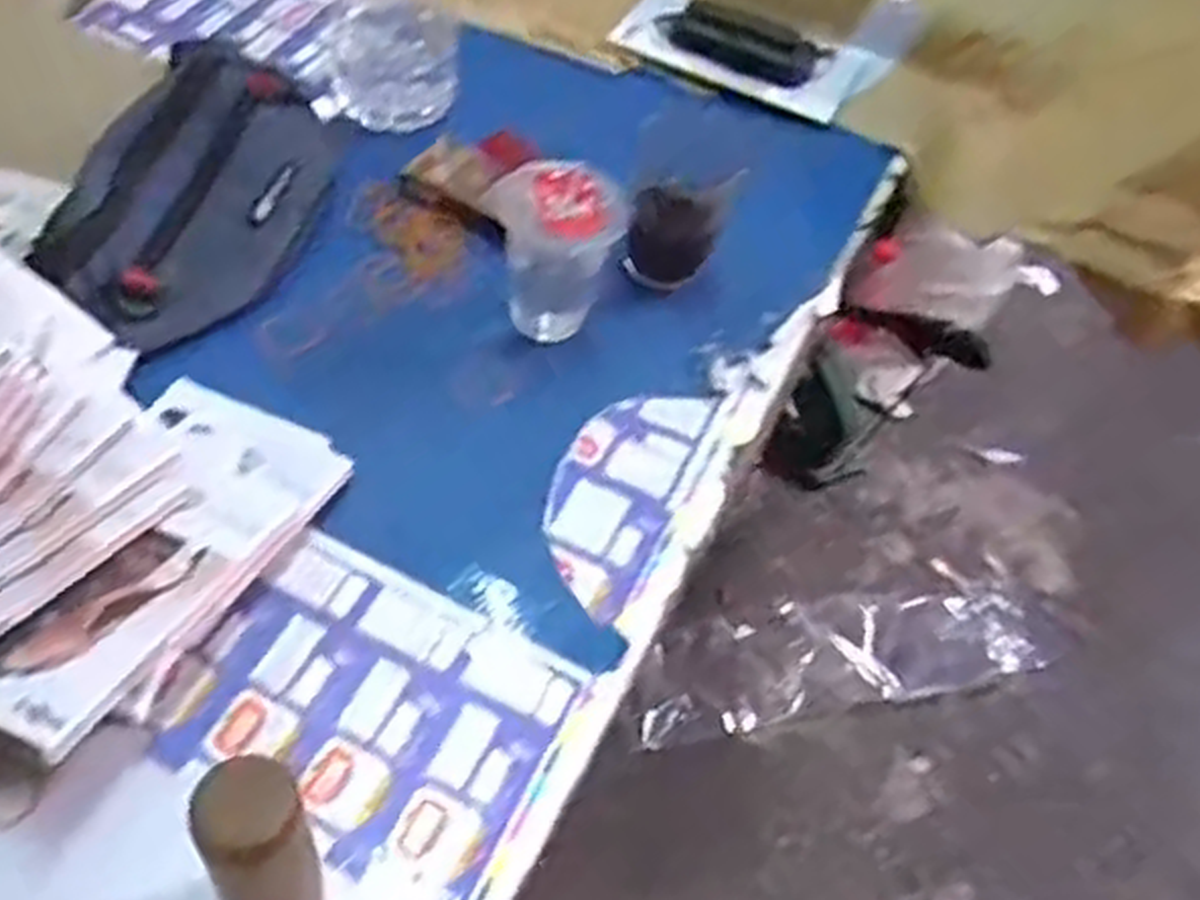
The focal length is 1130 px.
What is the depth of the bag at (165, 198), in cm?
69.7
